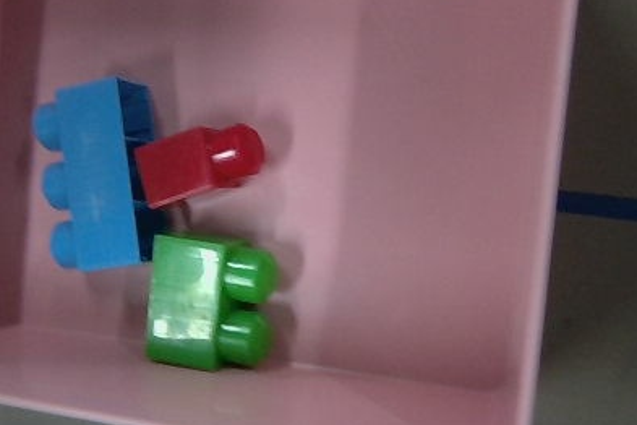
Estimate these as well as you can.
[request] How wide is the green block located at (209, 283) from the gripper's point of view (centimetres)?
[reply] 5.4
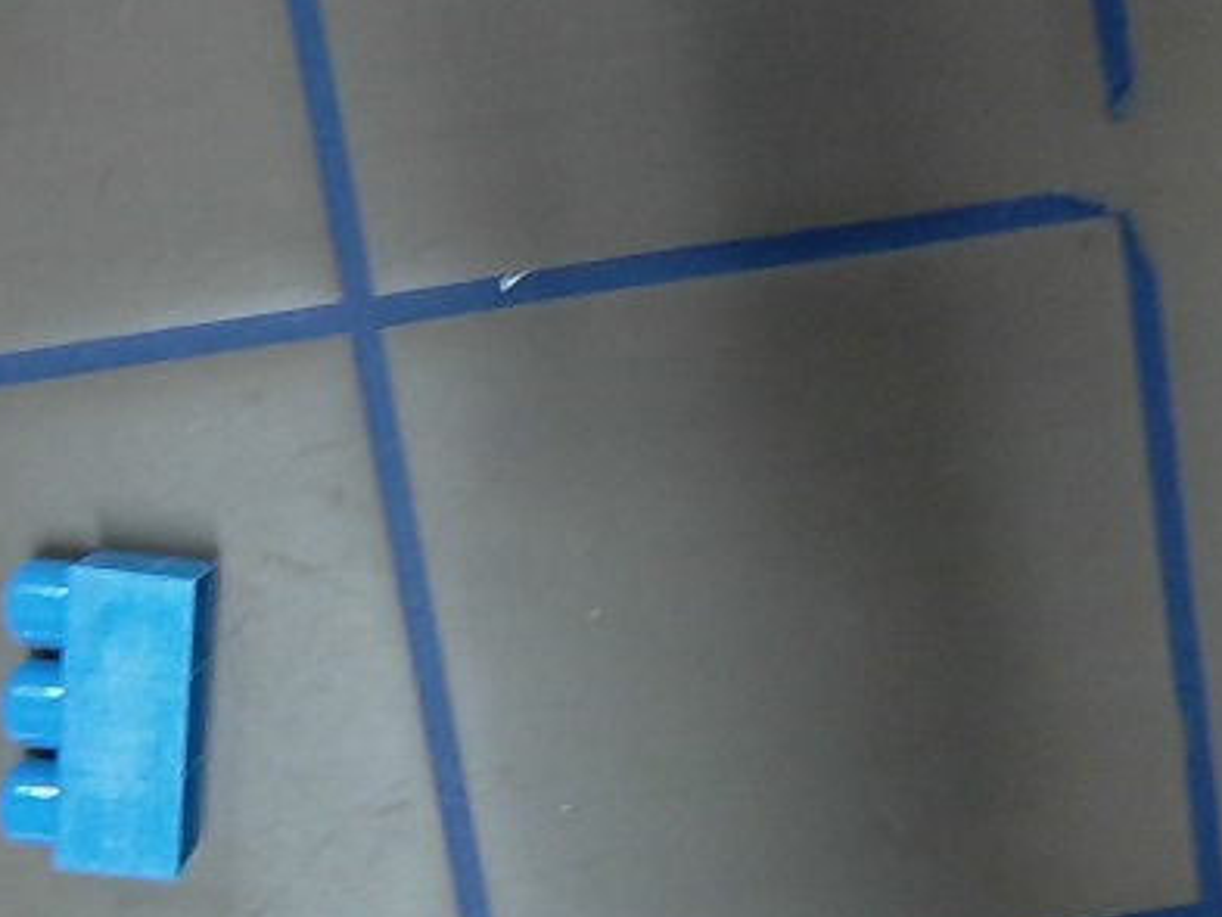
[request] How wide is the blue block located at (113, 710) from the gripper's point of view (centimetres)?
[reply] 6.0
